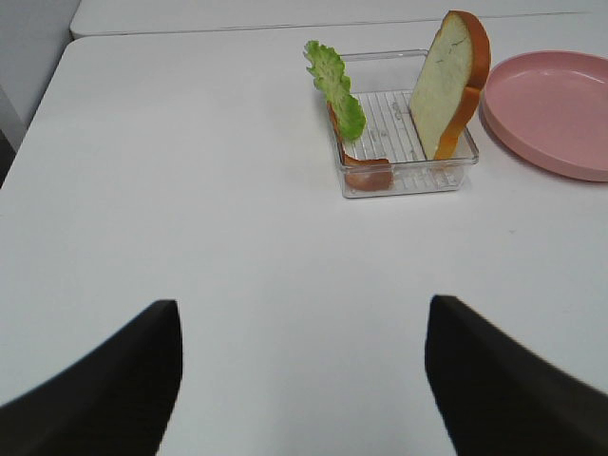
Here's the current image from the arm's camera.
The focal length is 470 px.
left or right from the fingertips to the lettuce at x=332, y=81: Right.
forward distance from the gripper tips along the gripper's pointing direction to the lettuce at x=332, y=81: 418 millimeters.
